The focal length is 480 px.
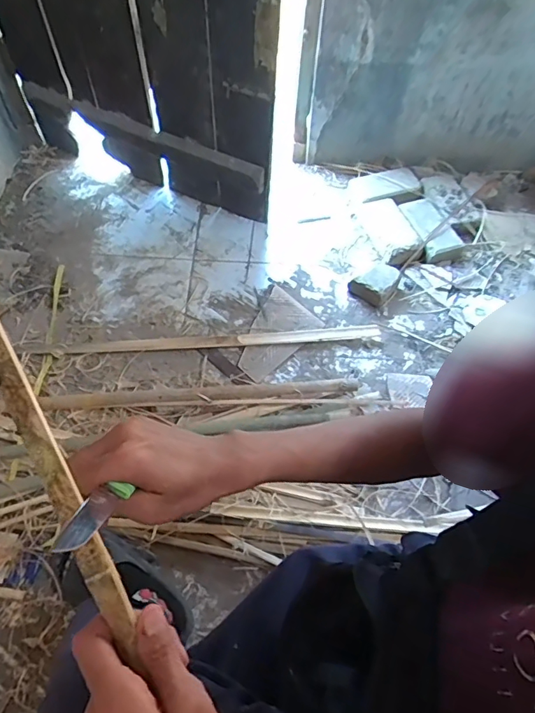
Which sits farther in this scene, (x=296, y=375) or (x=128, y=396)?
(x=296, y=375)

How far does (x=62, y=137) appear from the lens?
1.569 m

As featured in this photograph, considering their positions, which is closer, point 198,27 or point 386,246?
point 198,27

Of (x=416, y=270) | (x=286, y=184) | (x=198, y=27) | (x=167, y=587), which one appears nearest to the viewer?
(x=167, y=587)

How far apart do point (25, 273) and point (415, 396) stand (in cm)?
109.7

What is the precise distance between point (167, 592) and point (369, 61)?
1.462 m

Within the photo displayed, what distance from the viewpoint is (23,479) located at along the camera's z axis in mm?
991

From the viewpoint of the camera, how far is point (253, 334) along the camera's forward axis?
123.5 cm

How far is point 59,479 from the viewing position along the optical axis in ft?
1.022

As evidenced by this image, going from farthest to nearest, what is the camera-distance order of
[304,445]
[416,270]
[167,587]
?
[416,270] > [167,587] > [304,445]

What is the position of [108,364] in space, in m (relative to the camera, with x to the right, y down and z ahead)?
(-0.390, 0.020, 1.176)

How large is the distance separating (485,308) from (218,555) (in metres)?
0.958

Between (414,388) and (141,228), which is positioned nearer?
(414,388)

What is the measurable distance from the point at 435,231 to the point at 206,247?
0.679 metres

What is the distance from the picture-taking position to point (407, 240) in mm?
1413

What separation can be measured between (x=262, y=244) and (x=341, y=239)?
0.241 meters

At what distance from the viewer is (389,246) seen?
1.405 metres

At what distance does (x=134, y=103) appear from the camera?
133.7cm

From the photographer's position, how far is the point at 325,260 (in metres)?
1.422

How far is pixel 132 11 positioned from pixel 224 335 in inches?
31.12

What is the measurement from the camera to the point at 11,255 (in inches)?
53.92

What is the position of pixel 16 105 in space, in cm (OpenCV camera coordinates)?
(-80.5, -80.7, 154.0)

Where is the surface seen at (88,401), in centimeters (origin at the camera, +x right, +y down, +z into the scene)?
(-40.4, 10.1, 108.0)
